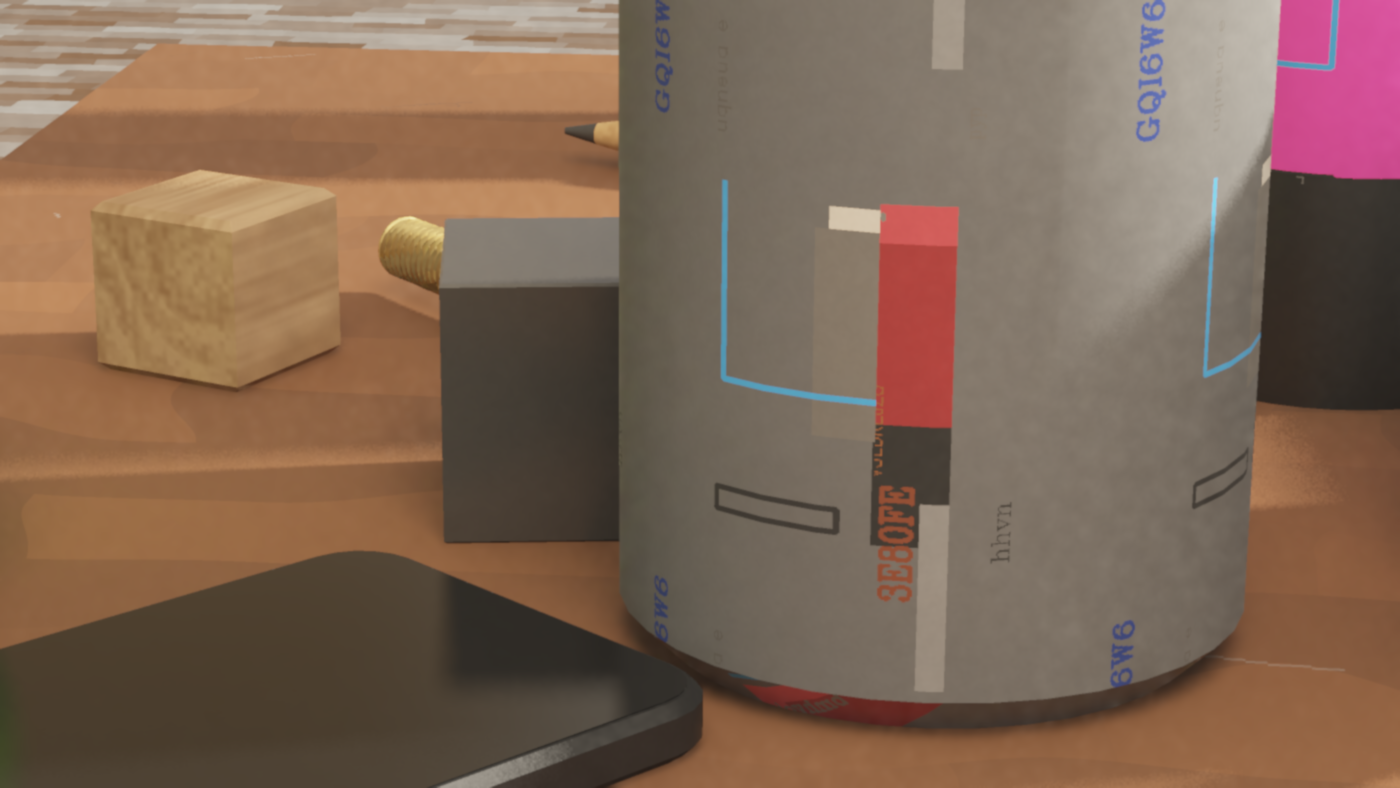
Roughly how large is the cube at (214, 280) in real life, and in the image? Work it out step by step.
True size ~ 4.2 cm
Edge pixels: (94, 284), (338, 277)
Size in the image = sqrt((338 - 94)**2 + (284 - 277)**2) = 244 px
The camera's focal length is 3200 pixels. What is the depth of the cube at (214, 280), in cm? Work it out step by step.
Distance from the camera = focal length * true size / size in the image = 3200 * 4.2 / 244 = 55.1 cm
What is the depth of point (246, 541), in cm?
47.3
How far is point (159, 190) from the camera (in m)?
0.555
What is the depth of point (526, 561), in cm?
46.5
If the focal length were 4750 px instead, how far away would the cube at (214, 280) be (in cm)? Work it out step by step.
Distance from the camera = focal length * true size / size in the image = 4750 * 4.2 / 244 = 81.8 cm
